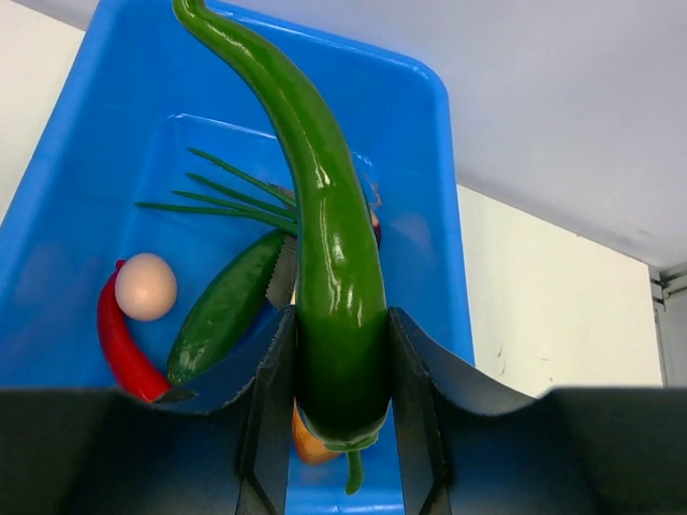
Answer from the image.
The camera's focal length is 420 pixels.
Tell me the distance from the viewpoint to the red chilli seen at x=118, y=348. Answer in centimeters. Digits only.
31.5
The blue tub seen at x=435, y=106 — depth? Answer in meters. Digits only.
0.397
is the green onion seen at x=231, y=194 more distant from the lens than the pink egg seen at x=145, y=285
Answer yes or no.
Yes
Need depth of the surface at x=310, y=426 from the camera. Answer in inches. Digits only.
5.1
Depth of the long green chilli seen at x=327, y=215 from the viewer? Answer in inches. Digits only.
5.2
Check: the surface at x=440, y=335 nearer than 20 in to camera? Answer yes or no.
Yes
